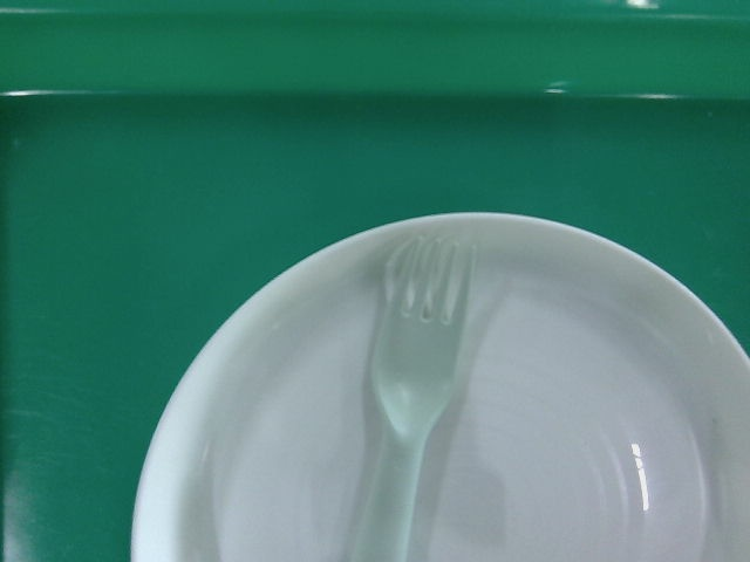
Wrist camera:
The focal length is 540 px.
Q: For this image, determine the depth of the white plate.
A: 16.6cm
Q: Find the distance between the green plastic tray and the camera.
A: 16.7cm
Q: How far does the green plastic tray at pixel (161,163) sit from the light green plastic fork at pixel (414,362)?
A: 9.8cm
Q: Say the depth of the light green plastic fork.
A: 16.3cm
